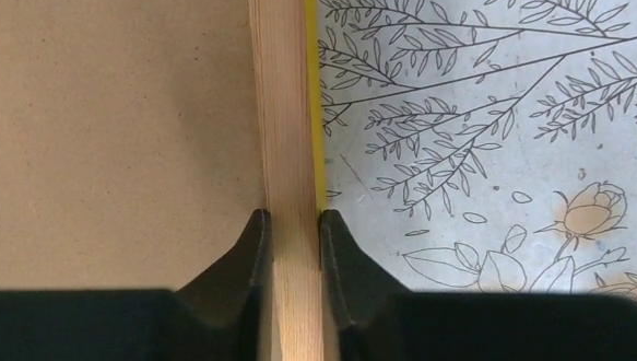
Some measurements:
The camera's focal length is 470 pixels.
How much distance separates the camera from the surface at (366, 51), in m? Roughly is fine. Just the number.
0.14
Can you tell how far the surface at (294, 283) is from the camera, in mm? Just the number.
146
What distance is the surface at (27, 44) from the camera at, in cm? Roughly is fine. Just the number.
15
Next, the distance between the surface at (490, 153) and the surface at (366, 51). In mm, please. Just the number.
49
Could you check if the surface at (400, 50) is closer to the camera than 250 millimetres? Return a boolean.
True
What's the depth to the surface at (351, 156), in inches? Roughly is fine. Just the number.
6
